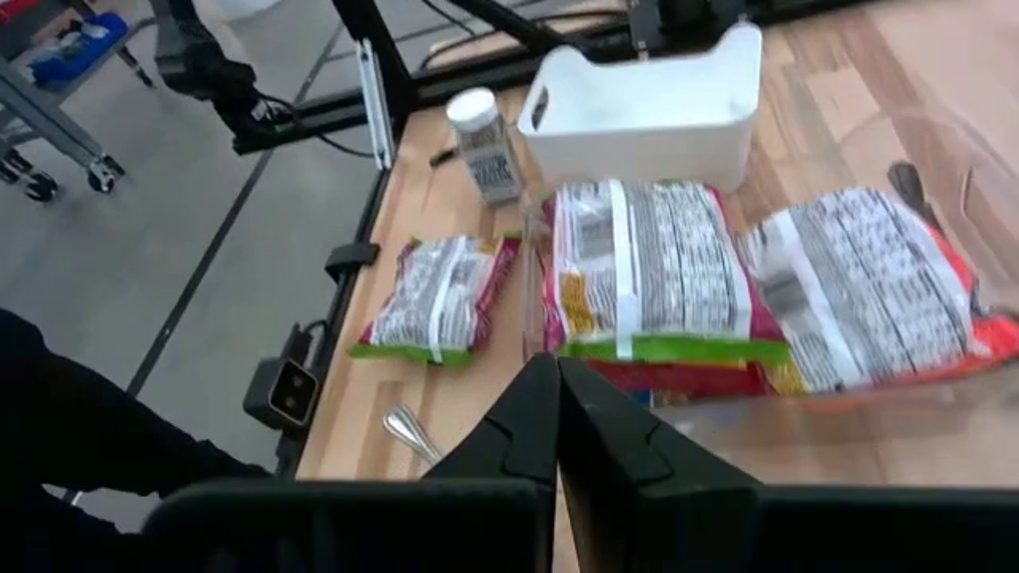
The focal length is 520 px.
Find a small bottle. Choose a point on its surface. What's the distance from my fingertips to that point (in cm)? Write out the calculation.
Where the fingertips would meet: at (560, 377), depth ≈ 10.9 cm
Small bottle: at (472, 110), depth ≈ 44.8 cm
Ahead = object depth - fingertip depth = 44.8 - 10.9 = 33.9 cm
Right of the fingertips ≈ -4.4 cm
Down from the fingertips ≈ -17.4 cm
Distance = √(ahead² + right² + down²) = √(33.9² + (-4.4)² + (-17.4)²) = 38.4 cm
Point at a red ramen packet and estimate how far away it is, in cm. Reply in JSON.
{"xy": [430, 327], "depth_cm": 39.5}
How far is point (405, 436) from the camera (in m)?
0.391
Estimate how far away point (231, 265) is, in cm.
211.2
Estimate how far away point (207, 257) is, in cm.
219.4
